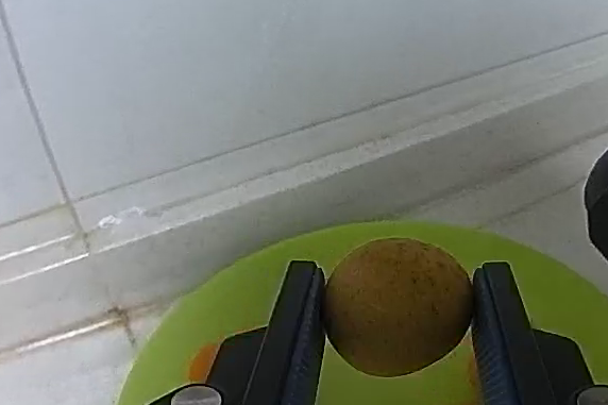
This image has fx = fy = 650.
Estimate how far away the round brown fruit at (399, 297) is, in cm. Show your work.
Real span ≈ 2.4 cm
Endpoints: (399, 238), (399, 375)
Span in pixels = 375 - 238 = 137 px
Distance from the camera = focal length * real span / span in pixels = 650 * 2.4 / 137 = 11.4 cm
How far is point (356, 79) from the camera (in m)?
0.305
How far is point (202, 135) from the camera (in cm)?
27.8
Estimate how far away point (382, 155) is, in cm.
32.0
